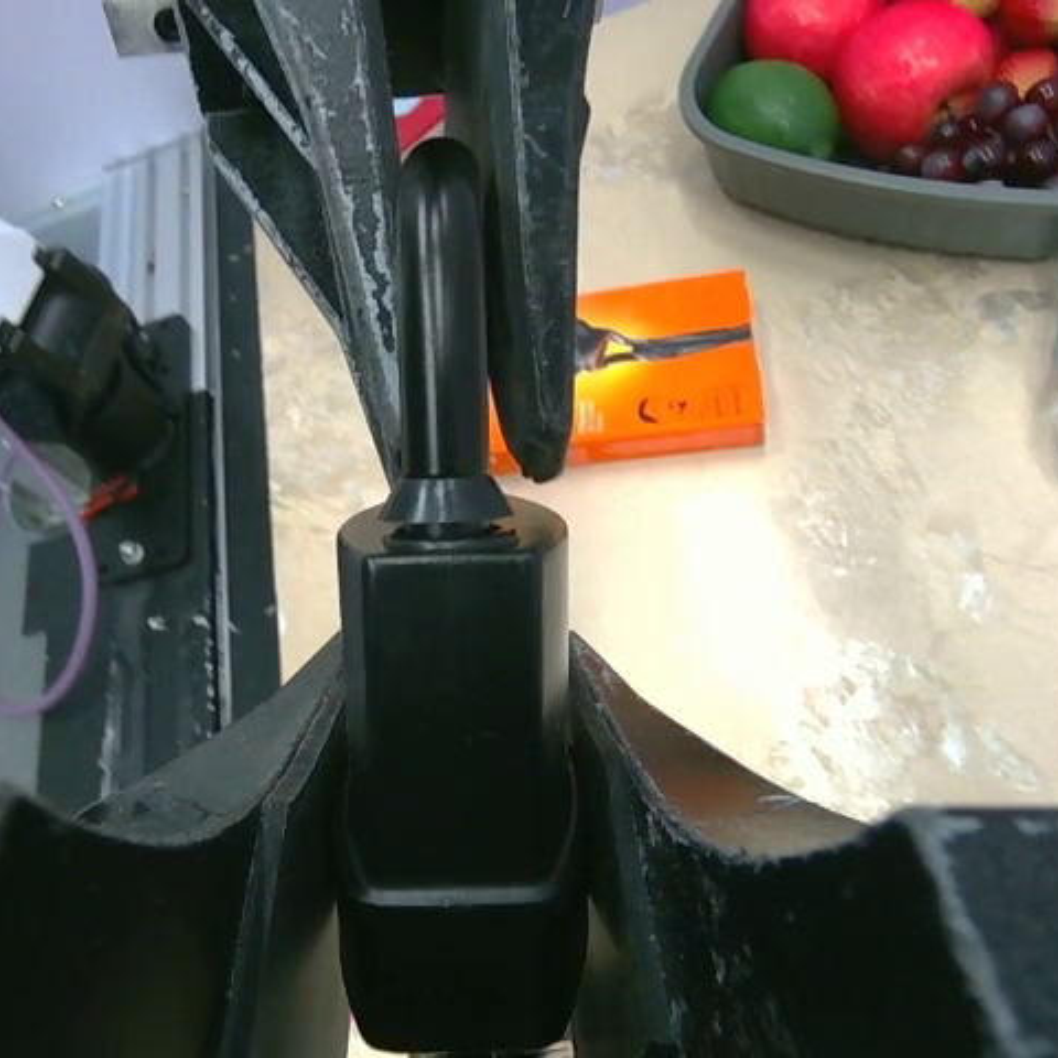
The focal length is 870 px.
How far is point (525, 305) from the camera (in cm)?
9.3
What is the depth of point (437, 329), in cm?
8.9
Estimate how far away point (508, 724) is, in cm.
8.8
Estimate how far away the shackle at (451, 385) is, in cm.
9.2
